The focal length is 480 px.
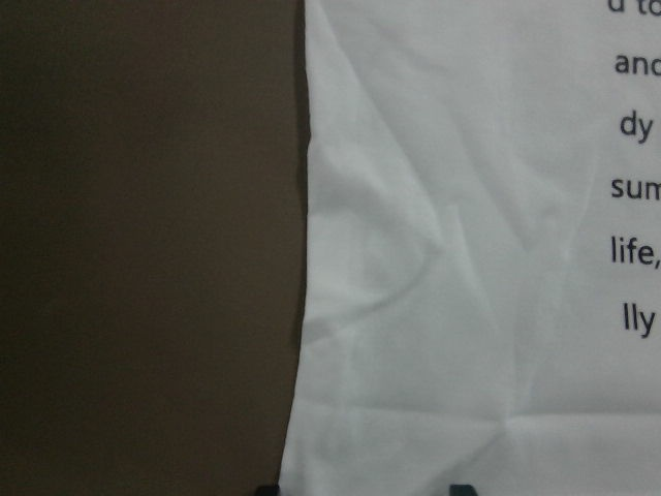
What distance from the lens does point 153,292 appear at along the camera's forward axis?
5.92 inches

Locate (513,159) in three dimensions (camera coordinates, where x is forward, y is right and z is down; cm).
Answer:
(16.5, 6.3, -3.1)

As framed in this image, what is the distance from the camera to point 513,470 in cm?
15.7

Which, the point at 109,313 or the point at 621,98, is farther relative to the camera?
the point at 621,98

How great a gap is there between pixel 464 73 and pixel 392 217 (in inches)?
2.22

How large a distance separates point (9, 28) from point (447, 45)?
0.143 meters

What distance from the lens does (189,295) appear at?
5.95 inches

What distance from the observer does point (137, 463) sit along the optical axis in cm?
14.6

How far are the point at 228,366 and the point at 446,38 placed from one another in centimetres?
13.2

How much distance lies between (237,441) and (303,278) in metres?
0.055

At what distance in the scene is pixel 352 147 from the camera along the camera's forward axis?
0.523 ft

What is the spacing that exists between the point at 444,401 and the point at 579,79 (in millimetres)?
122

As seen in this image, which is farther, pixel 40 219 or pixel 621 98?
pixel 621 98

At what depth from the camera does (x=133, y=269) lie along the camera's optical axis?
0.150 metres

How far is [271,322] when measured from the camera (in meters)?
0.153

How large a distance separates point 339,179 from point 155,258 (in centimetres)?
6.4

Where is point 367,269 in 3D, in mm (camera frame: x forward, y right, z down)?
(157, 12, 6)

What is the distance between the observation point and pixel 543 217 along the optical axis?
16.5cm

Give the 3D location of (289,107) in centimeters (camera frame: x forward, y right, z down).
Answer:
(15.9, -1.4, -4.7)

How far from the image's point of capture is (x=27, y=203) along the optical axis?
149mm
